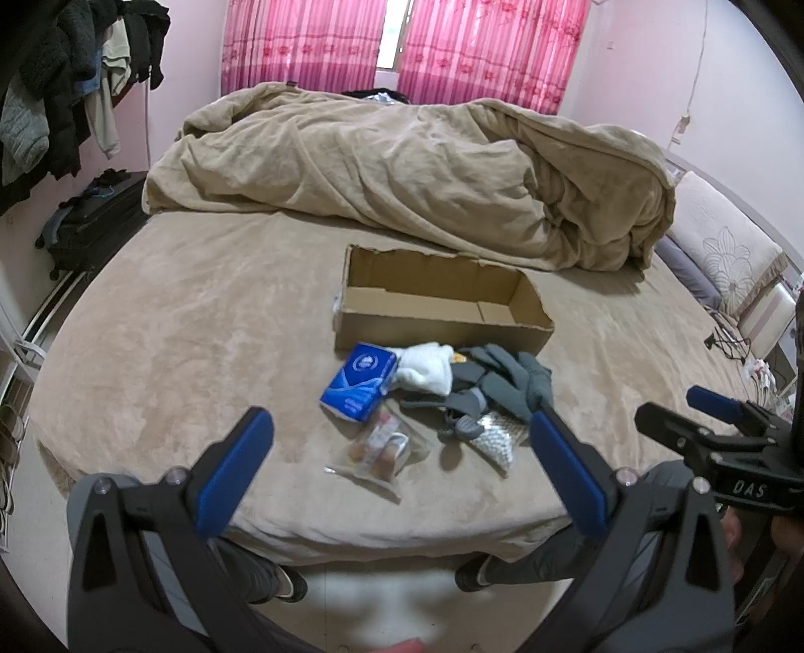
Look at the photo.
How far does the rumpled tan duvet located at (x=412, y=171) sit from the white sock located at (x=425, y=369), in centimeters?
37.9 centimeters
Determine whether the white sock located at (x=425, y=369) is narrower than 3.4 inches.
Yes
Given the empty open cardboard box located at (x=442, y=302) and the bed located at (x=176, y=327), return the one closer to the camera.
The bed
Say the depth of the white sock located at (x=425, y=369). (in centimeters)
28.1 centimeters
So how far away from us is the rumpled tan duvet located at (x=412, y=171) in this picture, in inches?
19.5 inches
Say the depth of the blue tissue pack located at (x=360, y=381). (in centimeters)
27.5 centimeters
